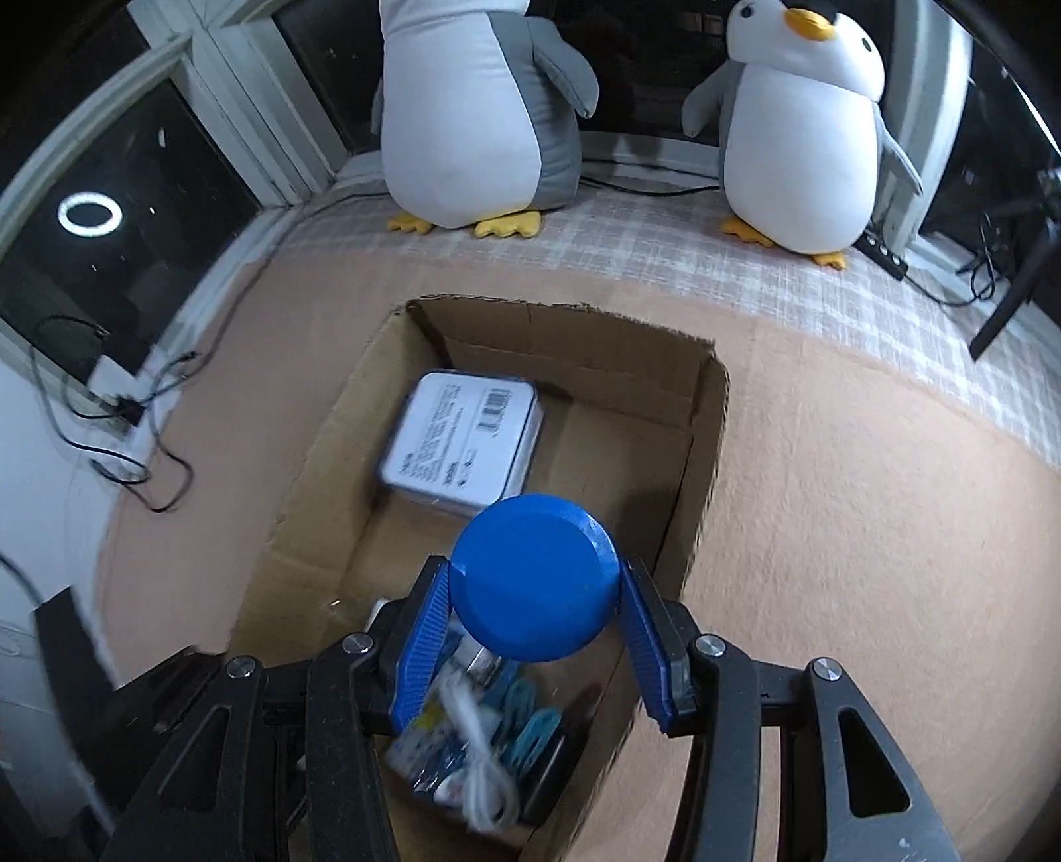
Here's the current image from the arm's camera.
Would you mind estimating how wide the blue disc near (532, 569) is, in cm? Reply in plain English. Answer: Measured across, the blue disc near (532, 569) comes to 4.9 centimetres.
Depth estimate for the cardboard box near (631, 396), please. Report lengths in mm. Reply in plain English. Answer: In camera coordinates, the cardboard box near (631, 396) has a depth of 200 millimetres.
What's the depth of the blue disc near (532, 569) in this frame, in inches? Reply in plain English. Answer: The distance between the lens and the blue disc near (532, 569) is 4.4 inches.
